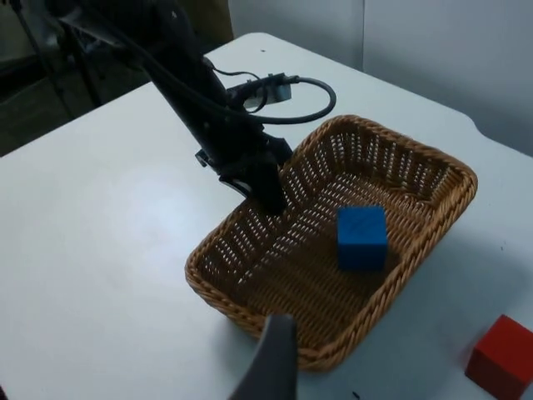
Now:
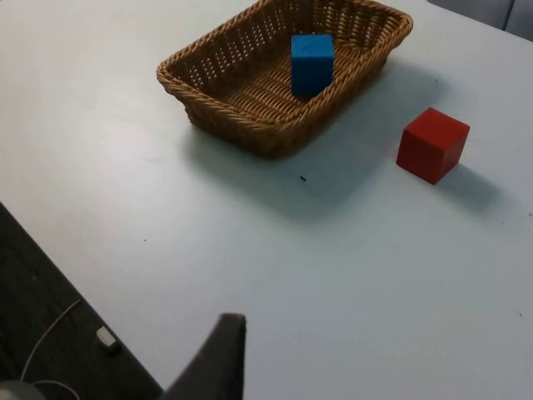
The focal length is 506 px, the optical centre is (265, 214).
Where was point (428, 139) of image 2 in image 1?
[505, 366]
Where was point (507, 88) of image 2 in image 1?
out of view
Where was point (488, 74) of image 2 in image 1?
out of view
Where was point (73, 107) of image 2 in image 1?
[100, 286]
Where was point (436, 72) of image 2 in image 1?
[500, 235]
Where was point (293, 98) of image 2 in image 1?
[338, 277]
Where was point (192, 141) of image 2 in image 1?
[227, 335]
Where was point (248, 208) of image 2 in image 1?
out of view
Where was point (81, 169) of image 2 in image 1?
[105, 377]
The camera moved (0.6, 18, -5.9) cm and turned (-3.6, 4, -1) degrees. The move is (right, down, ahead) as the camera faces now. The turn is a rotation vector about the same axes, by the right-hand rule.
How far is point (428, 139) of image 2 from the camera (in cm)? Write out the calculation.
Same point in image 1: (505, 366)
Lens distortion: small
With the camera's turn undone = (505, 366) rotated by (3.6, -4, 1) degrees = (457, 332)
Parallax in y = 332 - 139 = 193 px
Pixels from centre = 332 - 214 = 118 px
Depth = (focal length * move down - pixels from centre * move ahead) / parallax = (506 * 18 - 118 * (-5.9)) / 193 = (9108 - (-696.2)) / 193 = 9804.2 / 193 = 50.8 cm
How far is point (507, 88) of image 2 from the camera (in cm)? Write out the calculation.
Same point in image 1: out of view, so can't triangulate
Depth ≈ 65.0 cm
